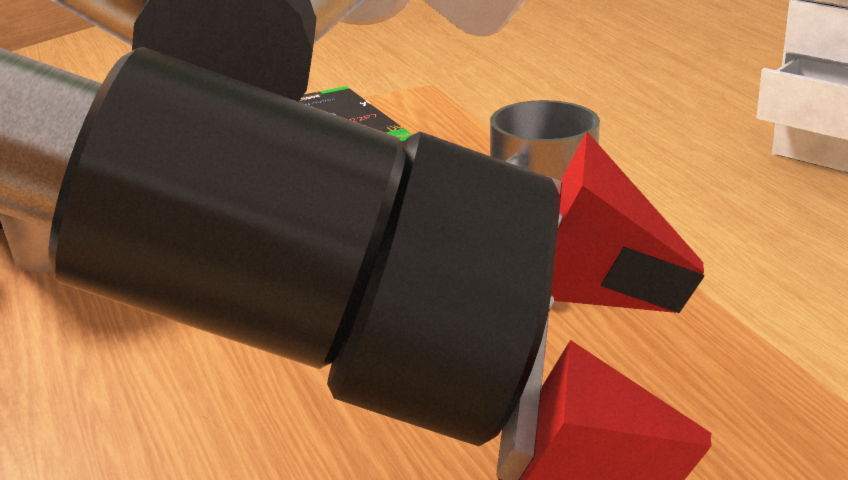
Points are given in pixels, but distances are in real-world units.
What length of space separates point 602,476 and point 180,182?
12.8 centimetres

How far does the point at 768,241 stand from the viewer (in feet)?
7.742

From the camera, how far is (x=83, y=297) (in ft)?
2.328

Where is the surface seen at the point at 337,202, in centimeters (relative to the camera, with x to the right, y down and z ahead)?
(-2.2, -0.9, 29.4)

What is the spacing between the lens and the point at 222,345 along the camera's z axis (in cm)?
65.7

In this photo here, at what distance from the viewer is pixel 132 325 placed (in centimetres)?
67.9

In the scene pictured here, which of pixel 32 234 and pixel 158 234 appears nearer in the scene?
pixel 158 234

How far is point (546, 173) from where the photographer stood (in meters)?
0.719

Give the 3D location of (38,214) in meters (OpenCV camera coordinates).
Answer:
(-0.100, -0.007, 0.308)

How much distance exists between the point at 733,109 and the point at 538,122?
234.2cm

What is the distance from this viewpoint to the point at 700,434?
0.304 m

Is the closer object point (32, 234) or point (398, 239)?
point (398, 239)

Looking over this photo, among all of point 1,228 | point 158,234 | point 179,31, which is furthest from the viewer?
point 1,228

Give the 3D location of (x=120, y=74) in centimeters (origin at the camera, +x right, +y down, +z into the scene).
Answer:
(-7.6, -4.1, 29.6)

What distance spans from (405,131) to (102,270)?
1.986 ft

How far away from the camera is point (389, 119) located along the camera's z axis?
91.6 cm

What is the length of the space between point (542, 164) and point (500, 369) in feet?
1.427

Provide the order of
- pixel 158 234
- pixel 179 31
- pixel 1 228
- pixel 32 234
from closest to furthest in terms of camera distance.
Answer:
pixel 158 234
pixel 179 31
pixel 32 234
pixel 1 228

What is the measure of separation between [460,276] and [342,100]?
677 mm

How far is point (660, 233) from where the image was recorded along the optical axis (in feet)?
1.153

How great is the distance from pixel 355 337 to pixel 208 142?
60 mm

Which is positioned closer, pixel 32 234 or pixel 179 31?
pixel 179 31

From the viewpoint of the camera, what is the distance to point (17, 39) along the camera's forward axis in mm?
3584
